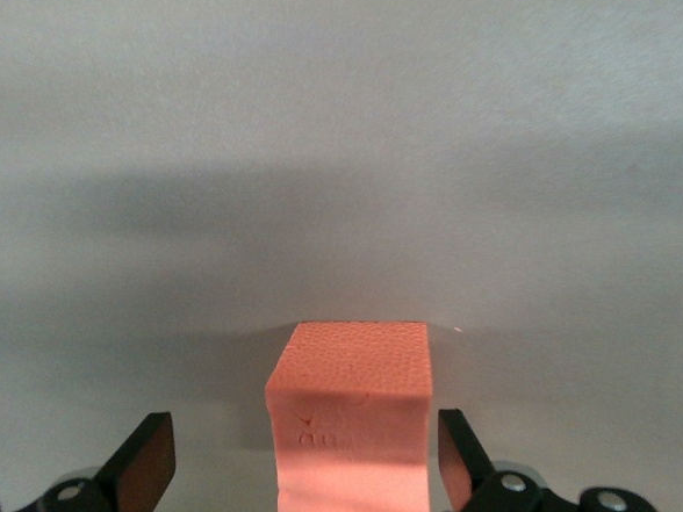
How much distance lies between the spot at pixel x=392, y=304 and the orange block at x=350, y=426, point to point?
6.8 cm
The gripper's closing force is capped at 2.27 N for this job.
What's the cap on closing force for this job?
2.27 N
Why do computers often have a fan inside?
The fan moves air over hot parts so they don't overheat.
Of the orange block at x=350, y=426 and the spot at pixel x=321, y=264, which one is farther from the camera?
the spot at pixel x=321, y=264
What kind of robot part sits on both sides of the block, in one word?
Gripper
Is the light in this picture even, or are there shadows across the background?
Uneven, with soft shadows
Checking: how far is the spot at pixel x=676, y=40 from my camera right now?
16.2 cm
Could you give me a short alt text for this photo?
A salmon-coloured block sits between two dark gripper fingers on a plain grey surface.
